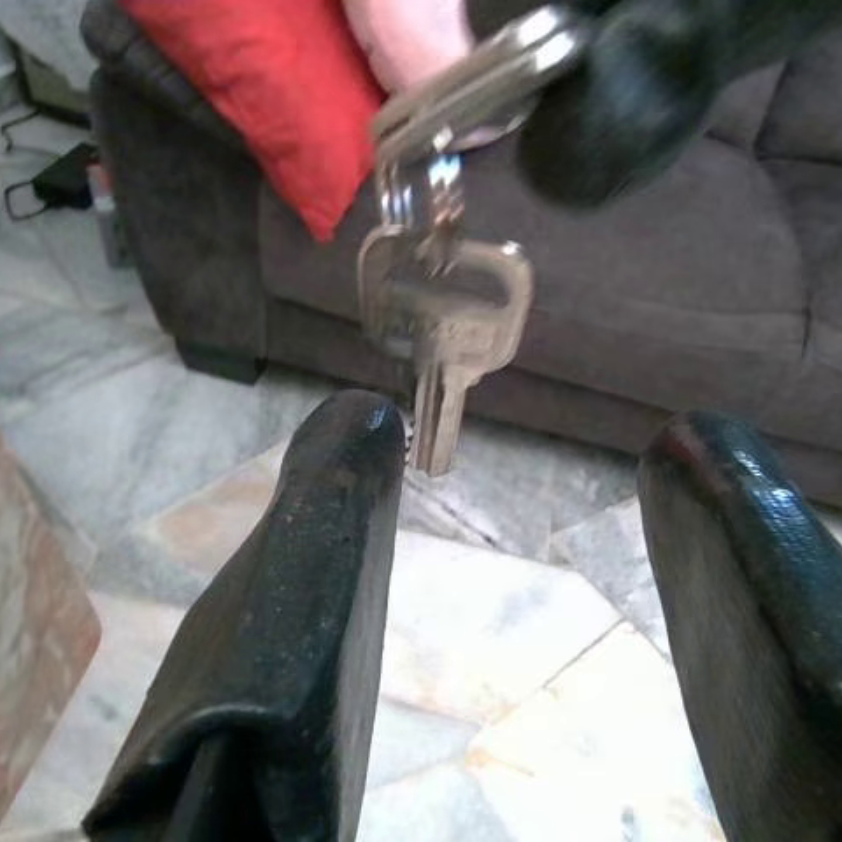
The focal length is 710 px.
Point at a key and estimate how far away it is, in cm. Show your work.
Location: (470, 334)
Endpoints: (415, 344), (502, 367)
Span in pixels = √((502 - 415)² + (367 - 344)²) = 90 px
True span ≈ 1.3 cm
Distance from the camera = focal length × true span / span in pixels = 710 × 1.3 / 90 = 10.3 cm
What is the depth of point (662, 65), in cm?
7.8
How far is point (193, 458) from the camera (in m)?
1.027
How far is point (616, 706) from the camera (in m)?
0.872
